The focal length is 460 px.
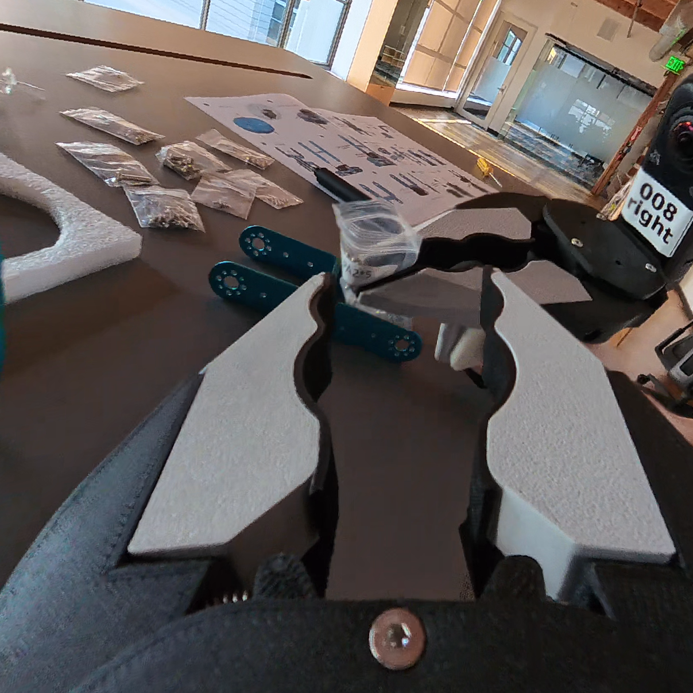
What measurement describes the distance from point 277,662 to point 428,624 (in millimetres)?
16

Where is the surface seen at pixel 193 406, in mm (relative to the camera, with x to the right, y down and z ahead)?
(-27, 10, 92)

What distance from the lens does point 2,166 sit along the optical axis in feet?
0.92

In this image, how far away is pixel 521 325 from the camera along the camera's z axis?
10.1cm

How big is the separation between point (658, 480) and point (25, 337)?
9.15 inches

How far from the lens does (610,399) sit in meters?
0.08

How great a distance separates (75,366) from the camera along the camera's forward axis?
212 millimetres

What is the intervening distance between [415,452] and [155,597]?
18.2cm

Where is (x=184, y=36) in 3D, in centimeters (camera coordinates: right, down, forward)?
(-24.4, -49.4, 74.2)

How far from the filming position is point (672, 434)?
0.236 feet

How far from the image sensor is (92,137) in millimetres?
375

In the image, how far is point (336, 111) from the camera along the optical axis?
0.74m

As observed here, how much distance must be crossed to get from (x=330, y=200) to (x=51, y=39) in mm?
339

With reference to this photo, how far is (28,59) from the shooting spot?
0.45 metres

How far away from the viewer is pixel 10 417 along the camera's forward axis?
0.19 m

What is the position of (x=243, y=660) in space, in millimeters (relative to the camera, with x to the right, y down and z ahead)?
(-10, 32, 53)
